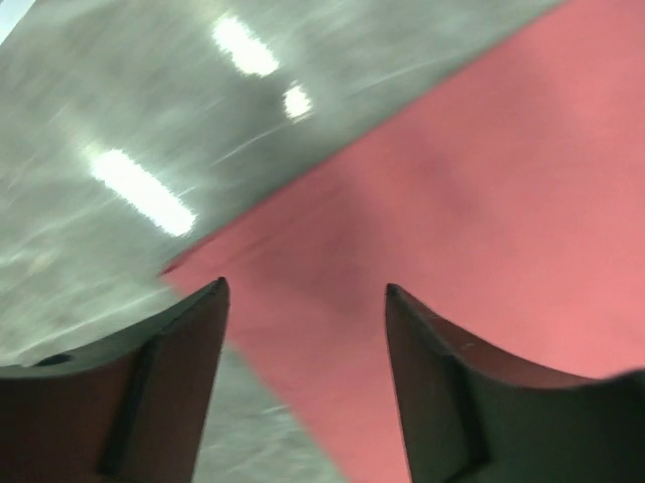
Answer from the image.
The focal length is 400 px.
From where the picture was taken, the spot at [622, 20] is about 19.4 centimeters away.
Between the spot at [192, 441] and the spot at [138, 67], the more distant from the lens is the spot at [138, 67].
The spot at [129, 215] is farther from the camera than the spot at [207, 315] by 6.7 centimeters.
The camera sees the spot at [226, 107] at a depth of 17.9 centimeters.
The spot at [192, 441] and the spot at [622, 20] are 26.3 centimeters apart.
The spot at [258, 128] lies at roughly 18.4 centimeters from the camera.
